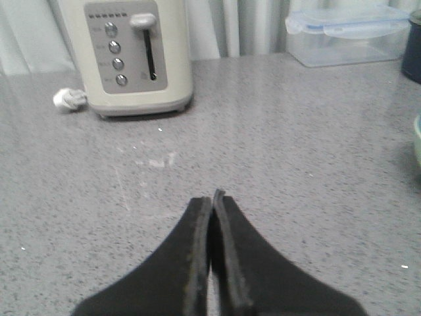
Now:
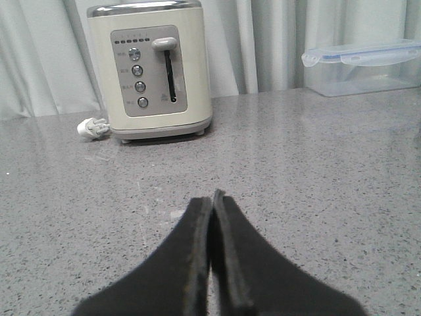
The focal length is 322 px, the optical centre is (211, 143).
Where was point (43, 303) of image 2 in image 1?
[39, 304]
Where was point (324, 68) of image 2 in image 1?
[307, 36]
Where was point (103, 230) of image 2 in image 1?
[89, 225]
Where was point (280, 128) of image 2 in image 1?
[259, 106]
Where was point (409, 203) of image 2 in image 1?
[370, 202]
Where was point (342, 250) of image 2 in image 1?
[307, 252]
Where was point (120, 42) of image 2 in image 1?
[94, 16]
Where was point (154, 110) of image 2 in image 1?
[134, 88]
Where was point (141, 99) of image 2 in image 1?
[119, 77]
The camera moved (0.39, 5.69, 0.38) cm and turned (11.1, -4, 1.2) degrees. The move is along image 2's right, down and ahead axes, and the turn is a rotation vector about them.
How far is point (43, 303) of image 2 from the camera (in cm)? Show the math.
Match in image 1: (39, 304)
Lens distortion: small
Without the rotation = (39, 304) rotated by (-11.1, 4, -1.2) degrees = (52, 387)
Disparity in y = 387 − 303 = 84 px
Pixels from centre = 387 − 143 = 244 px
Depth = (focal length × move down − pixels from centre × move ahead) / disparity = (322 × 5.69 − 244 × 0.38) / 84 = (1832.18 − 92.72) / 84 = 1739.46 / 84 = 20.7 cm
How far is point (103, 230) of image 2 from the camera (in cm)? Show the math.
Match in image 1: (89, 225)
Lens distortion: small
Without the rotation = (89, 225) rotated by (-11.1, 4, -1.2) degrees = (109, 295)
Disparity in y = 295 − 230 = 65 px
Pixels from centre = 295 − 143 = 152 px
Depth = (focal length × move down − pixels from centre × move ahead) / disparity = (322 × 5.69 − 152 × 0.38) / 65 = (1832.18 − 57.76) / 65 = 1774.42 / 65 = 27.3 cm
